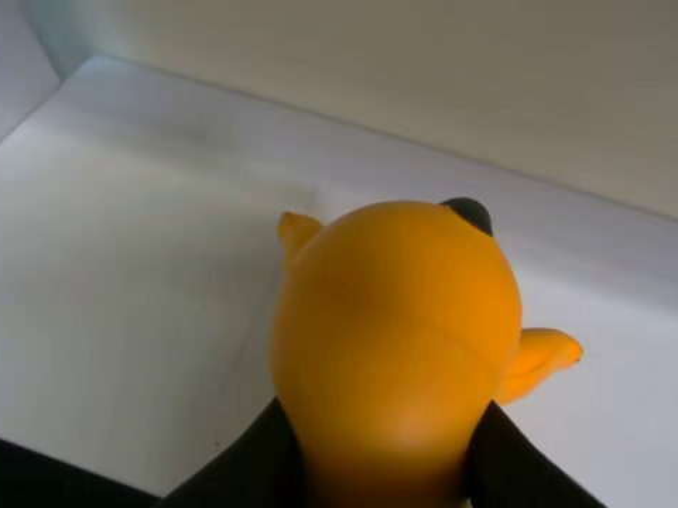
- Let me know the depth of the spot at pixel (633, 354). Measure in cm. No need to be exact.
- 19 cm.
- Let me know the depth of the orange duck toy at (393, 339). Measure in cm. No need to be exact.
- 7 cm.
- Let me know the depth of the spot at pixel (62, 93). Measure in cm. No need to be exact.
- 25 cm.
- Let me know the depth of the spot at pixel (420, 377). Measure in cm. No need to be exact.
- 7 cm.
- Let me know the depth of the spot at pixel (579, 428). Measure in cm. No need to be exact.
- 17 cm.
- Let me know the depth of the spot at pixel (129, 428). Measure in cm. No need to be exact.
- 16 cm.
